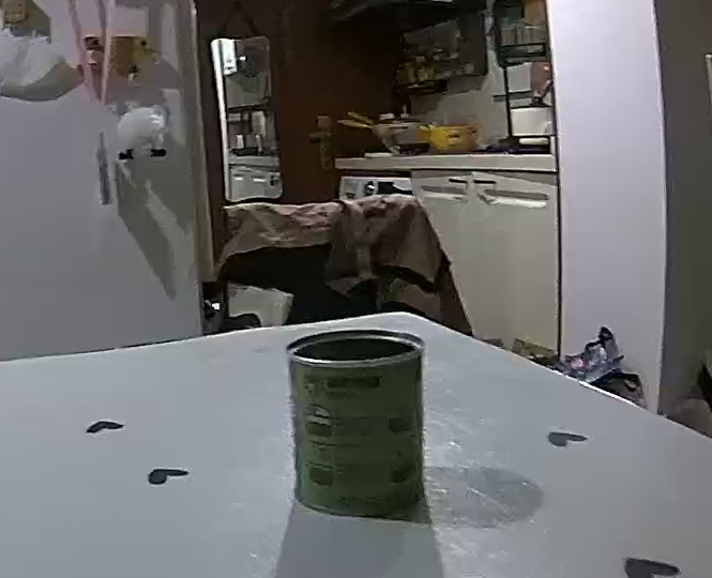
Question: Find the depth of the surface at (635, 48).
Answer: The distance from the camera to the surface at (635, 48) is 1.80 metres.

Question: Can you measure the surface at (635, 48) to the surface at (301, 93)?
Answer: The estimated distance from the surface at (301, 93) to the surface at (635, 48) is 2.21 metres.

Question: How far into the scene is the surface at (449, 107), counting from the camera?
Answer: Along the camera's viewing axis, the surface at (449, 107) is 3.58 metres out.

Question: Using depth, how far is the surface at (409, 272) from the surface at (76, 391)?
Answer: From the surface at (409, 272) to the surface at (76, 391) it is 0.98 metres.

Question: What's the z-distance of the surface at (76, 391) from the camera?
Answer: The surface at (76, 391) has a depth from the camera of 0.66 metres.

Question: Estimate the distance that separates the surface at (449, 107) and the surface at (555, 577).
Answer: The actual distance between the surface at (449, 107) and the surface at (555, 577) is close to 3.40 metres.

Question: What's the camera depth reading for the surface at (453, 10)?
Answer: The camera sees the surface at (453, 10) at a depth of 3.27 metres.

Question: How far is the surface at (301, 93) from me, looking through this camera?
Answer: The estimated depth of the surface at (301, 93) from the camera is 3.77 metres.

